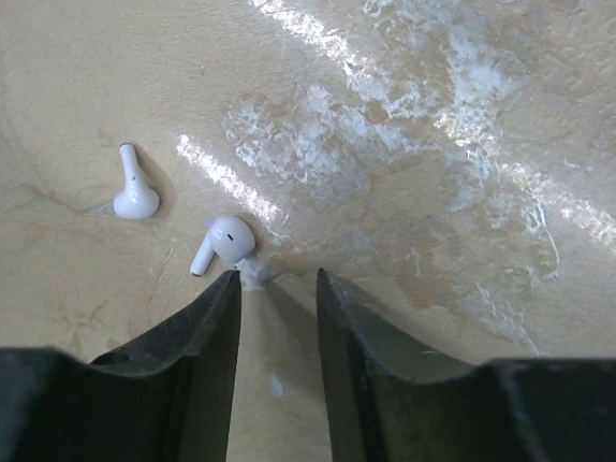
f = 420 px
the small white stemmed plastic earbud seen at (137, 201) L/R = Left
